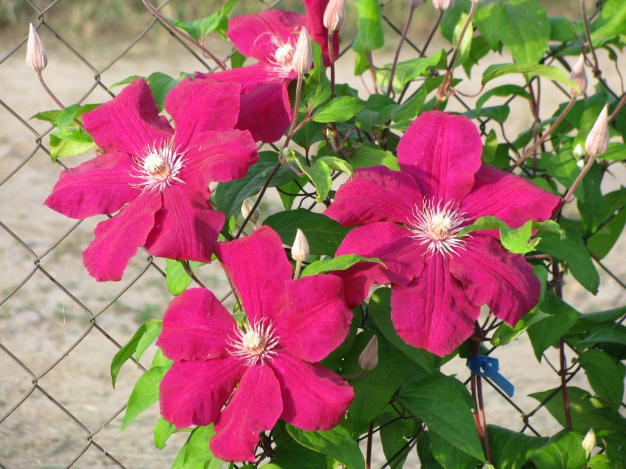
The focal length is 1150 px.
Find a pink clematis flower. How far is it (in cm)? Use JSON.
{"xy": [432, 229], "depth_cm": 62.3}
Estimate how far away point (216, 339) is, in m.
0.610
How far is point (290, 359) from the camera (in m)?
0.600
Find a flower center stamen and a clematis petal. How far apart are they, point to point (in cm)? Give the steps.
Flower center stamen: pixel (438, 227), depth ≈ 62.1 cm
Clematis petal: pixel (434, 309), depth ≈ 59.7 cm
Offset in the image plane ≈ 4.3 cm
Depth offset = 62.1 − 59.7 = 2.4 cm
Total distance = √(offset in the image plane² + depth offset²) = √(4.3² + 2.4²) = 4.9 cm
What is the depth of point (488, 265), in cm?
61.0
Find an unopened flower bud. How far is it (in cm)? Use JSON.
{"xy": [598, 135], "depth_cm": 60.4}
